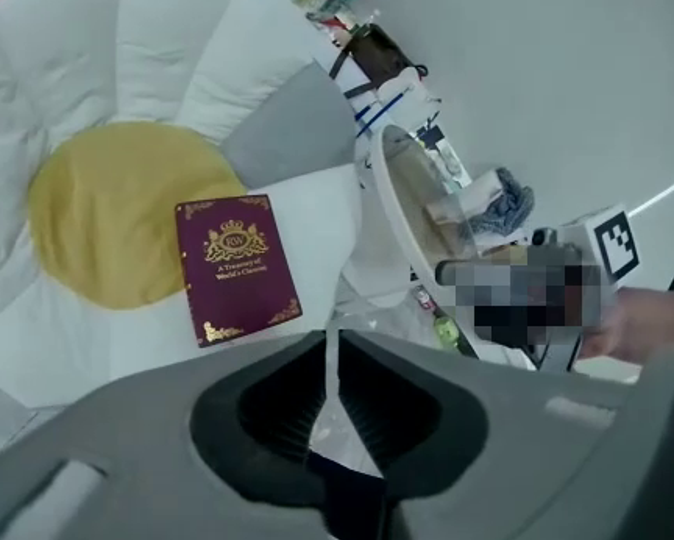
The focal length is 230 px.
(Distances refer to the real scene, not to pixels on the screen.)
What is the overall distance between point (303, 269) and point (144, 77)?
509 mm

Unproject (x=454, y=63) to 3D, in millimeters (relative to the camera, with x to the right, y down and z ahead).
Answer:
(541, -897, 725)

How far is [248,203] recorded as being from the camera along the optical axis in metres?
0.38

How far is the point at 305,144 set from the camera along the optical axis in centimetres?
48.3

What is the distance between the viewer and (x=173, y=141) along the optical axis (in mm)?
370

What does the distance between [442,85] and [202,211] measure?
1.14m

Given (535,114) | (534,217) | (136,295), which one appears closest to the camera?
(136,295)

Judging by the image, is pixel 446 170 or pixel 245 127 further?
pixel 446 170

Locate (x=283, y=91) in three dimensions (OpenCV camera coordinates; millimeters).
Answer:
(-129, -408, 437)

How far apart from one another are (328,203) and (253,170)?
18.6 cm

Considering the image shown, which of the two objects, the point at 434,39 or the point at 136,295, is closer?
the point at 136,295

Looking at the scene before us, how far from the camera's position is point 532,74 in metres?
0.59

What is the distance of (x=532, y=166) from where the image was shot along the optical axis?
2.772 feet

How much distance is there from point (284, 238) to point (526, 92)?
3.801ft

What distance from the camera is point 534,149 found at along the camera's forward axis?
785mm

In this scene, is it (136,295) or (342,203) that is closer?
(136,295)

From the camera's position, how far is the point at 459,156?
0.99m

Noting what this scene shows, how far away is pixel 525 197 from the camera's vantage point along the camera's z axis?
83.0 cm

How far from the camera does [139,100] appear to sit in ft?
1.02

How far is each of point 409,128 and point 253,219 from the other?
841 mm

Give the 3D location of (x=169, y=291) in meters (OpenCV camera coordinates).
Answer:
(-0.261, 0.043, 0.333)

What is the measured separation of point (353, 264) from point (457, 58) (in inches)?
40.42

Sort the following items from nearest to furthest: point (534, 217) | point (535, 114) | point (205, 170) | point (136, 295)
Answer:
point (136, 295), point (205, 170), point (535, 114), point (534, 217)
